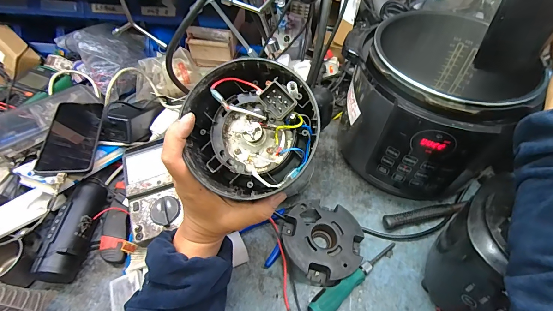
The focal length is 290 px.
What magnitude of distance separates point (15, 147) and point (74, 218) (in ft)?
0.575

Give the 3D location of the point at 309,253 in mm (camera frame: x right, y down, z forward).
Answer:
(51, 148, 433)

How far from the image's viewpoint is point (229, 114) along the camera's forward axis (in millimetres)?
316

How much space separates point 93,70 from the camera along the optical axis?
2.107 feet

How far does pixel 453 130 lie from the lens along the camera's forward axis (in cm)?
36.4

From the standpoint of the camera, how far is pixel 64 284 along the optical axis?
431 mm

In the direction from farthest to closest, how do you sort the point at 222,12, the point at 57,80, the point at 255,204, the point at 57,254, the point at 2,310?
the point at 57,80 → the point at 222,12 → the point at 57,254 → the point at 2,310 → the point at 255,204

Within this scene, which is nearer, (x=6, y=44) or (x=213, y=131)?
(x=213, y=131)

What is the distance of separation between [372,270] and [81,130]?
0.909 meters

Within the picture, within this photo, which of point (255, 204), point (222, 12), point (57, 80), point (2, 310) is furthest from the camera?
point (57, 80)

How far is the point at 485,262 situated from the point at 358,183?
0.881ft

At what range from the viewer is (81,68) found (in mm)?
678

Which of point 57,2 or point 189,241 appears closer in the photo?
point 189,241

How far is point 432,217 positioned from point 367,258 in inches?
5.82

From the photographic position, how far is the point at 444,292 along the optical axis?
40.8 centimetres

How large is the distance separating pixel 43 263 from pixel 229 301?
264mm

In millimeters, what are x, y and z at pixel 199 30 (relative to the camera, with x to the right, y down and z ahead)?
(-180, -290, 665)

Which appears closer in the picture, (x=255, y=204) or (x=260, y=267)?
(x=255, y=204)

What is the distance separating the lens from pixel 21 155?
0.512 m

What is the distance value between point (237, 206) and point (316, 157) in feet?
1.059

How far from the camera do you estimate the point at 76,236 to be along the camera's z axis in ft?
1.426

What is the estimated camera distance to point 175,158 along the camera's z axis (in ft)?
0.873

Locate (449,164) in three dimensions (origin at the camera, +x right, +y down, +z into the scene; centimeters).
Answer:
(24.6, 1.3, 40.6)
